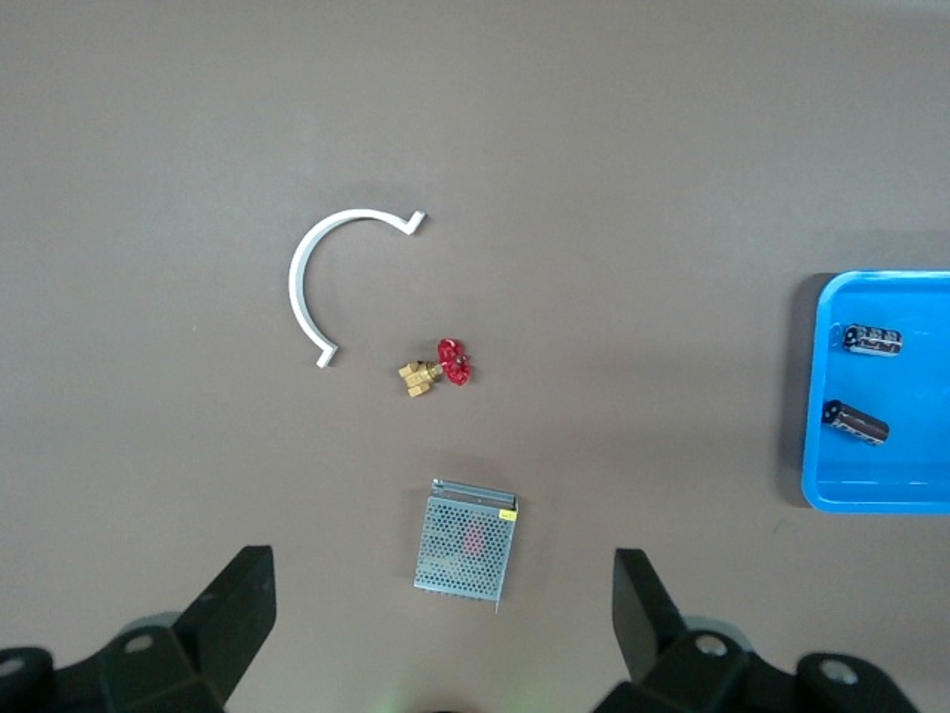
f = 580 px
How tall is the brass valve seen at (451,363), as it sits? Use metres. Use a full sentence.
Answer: The brass valve seen at (451,363) rises 0.043m from the tabletop.
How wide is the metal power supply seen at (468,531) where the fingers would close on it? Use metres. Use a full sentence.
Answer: Width-wise, the metal power supply seen at (468,531) comes in at 0.098m.
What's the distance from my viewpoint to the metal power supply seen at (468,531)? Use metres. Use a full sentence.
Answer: Relative to the camera, the metal power supply seen at (468,531) sits at a depth of 0.639m.
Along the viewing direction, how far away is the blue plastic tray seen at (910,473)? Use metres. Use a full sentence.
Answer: The blue plastic tray seen at (910,473) is at a depth of 0.645m.
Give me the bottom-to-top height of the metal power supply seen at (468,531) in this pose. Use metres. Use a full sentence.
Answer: The metal power supply seen at (468,531) stands 0.037m high.
